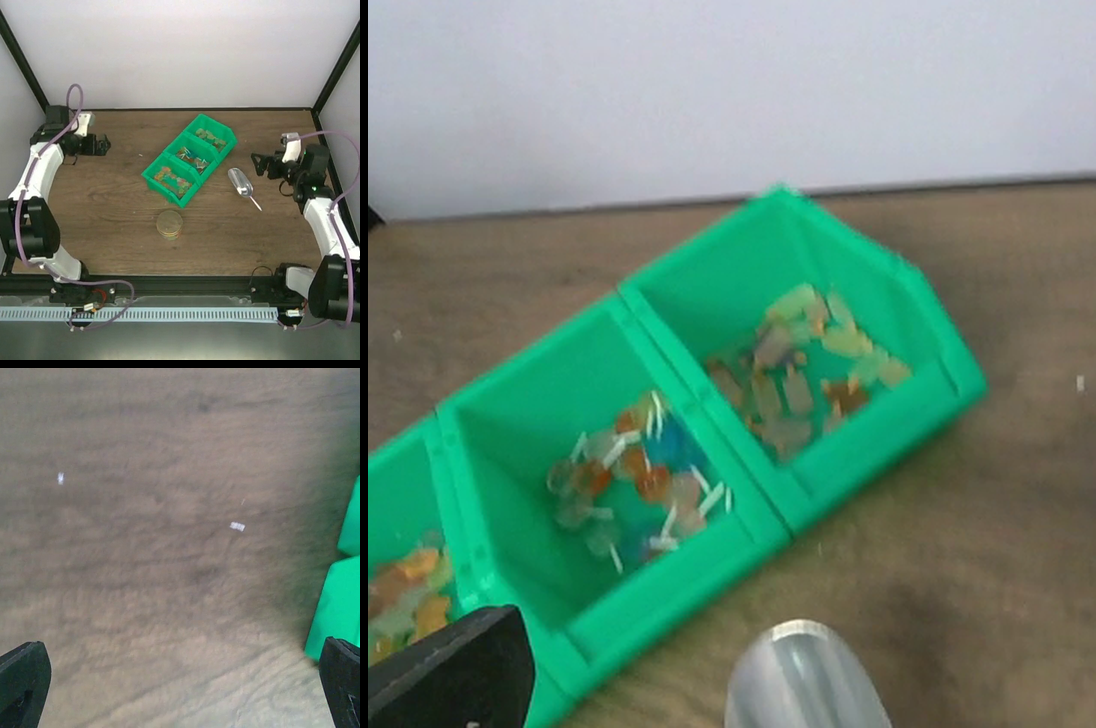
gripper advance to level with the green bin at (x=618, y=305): 0.298 m.
